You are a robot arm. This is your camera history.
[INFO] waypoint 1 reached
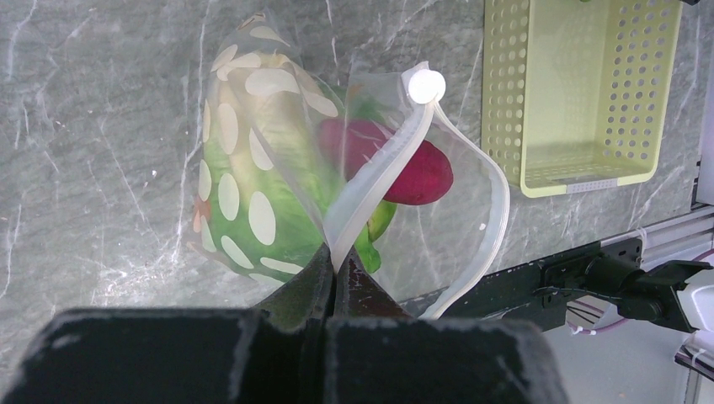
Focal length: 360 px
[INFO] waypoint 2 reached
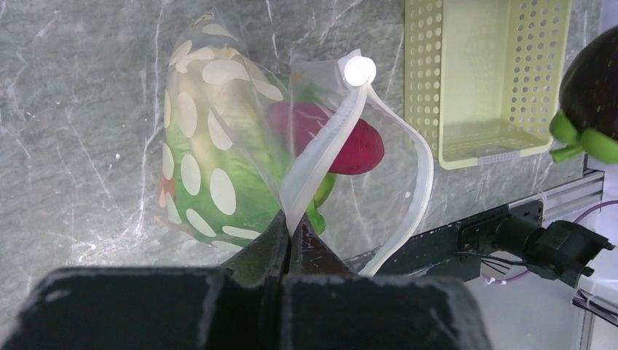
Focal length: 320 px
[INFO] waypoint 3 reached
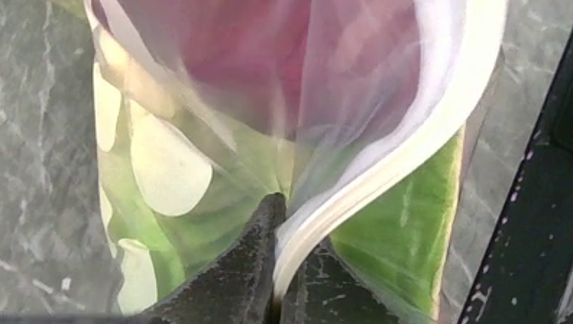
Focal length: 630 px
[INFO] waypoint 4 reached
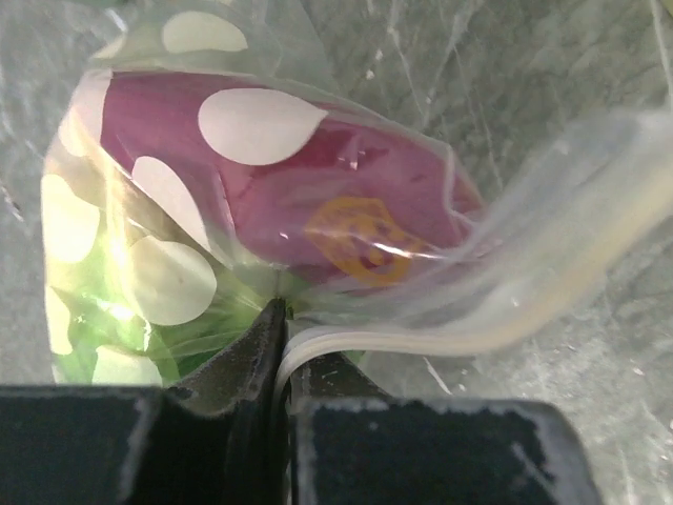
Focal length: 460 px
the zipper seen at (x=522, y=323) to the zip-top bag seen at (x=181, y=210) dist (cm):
18
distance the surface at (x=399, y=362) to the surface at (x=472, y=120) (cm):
14
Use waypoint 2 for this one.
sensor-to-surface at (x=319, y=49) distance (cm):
39
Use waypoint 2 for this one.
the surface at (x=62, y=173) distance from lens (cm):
32
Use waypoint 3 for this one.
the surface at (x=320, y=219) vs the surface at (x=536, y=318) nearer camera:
surface at (x=320, y=219)
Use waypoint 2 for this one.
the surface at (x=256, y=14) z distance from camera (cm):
35
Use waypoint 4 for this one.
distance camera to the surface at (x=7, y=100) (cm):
36
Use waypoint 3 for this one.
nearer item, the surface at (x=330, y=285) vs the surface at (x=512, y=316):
surface at (x=330, y=285)
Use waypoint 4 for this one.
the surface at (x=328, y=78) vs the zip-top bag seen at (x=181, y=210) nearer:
zip-top bag seen at (x=181, y=210)
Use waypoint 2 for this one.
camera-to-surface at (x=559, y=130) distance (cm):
16
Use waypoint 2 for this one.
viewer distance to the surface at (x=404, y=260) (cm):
51
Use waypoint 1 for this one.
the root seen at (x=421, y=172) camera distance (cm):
25
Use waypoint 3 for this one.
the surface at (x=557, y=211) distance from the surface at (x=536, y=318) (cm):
8
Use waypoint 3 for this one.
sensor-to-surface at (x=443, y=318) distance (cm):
44
